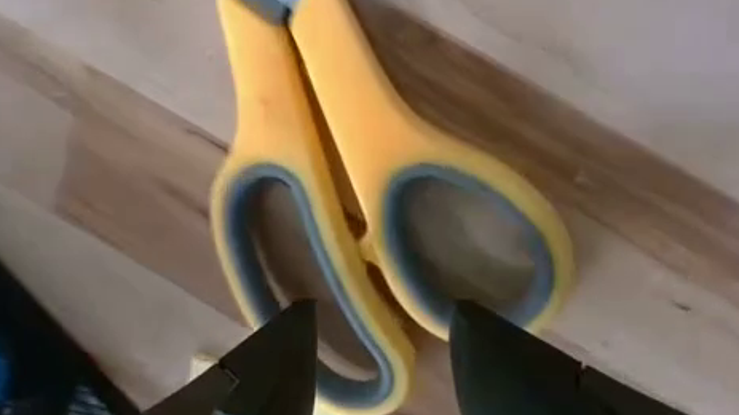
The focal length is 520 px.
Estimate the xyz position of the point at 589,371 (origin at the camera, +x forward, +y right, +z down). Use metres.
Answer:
(0.073, 0.031, 0.023)

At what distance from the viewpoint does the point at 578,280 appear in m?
0.117

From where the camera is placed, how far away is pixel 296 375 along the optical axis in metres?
0.077

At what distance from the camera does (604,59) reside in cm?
10.4

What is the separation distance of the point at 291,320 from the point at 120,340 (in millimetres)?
86

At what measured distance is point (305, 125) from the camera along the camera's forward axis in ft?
0.367

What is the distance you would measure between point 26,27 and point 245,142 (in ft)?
0.216

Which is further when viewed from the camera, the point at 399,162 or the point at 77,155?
the point at 77,155

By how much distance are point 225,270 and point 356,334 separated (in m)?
0.035

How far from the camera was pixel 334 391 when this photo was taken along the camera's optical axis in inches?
4.98

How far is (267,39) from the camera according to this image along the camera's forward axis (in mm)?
109

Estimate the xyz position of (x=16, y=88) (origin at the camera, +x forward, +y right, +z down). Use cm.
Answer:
(13.1, -9.1, -3.1)

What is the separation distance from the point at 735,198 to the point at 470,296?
0.187ft

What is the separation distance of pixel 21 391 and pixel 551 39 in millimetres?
167

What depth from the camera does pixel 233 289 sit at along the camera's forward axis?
0.124m

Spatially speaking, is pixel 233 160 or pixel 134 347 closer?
pixel 233 160

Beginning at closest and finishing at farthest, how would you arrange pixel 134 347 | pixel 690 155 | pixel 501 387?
pixel 501 387 < pixel 690 155 < pixel 134 347

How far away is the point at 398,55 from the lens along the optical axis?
111 millimetres

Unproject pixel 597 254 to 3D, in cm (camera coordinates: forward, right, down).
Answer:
(11.5, 5.0, 1.0)

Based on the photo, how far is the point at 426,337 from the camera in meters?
0.127

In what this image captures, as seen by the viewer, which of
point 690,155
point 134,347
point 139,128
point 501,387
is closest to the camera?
point 501,387

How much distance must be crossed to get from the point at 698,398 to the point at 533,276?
4.8 centimetres
